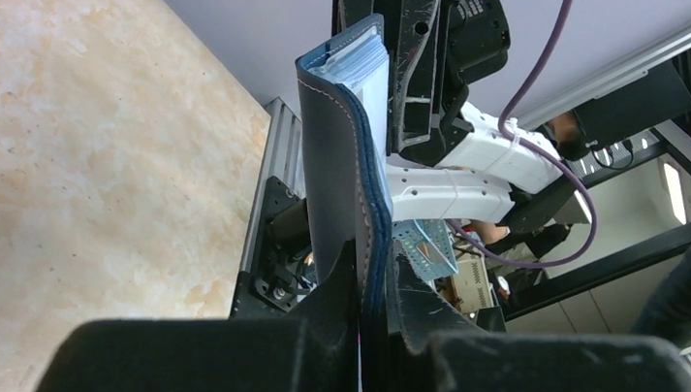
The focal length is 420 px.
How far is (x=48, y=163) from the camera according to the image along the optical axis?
33.6 centimetres

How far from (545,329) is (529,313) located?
4626 millimetres

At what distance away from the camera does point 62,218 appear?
0.325m

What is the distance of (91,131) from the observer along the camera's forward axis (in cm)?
38.4

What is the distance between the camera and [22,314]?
27.4 cm

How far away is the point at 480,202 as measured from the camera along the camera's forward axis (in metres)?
0.514

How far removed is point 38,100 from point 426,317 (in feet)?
1.293

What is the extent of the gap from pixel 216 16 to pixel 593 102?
0.753 meters

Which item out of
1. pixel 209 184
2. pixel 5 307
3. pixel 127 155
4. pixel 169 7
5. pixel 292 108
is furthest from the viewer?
pixel 292 108

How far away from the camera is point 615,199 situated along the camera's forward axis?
4.352 m

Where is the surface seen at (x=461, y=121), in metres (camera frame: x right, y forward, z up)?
(0.113, 0.397, 0.072)

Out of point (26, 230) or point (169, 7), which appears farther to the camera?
point (169, 7)

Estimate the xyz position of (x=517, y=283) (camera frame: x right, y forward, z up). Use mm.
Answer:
(1796, 4253, -917)

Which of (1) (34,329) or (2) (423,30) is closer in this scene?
(2) (423,30)

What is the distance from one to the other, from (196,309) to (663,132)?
525.5 centimetres

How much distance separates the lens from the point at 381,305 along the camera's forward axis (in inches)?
3.42

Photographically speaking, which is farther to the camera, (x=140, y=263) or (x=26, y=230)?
(x=140, y=263)

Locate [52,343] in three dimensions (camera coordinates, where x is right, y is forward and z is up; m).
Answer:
(-0.187, 0.281, -0.094)

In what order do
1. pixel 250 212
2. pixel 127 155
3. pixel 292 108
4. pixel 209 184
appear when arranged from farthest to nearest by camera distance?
pixel 292 108 > pixel 250 212 > pixel 209 184 > pixel 127 155

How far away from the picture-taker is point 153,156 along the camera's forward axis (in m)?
0.435

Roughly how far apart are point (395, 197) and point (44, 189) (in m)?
0.319

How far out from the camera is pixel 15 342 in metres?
0.264

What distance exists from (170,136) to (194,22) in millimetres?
285
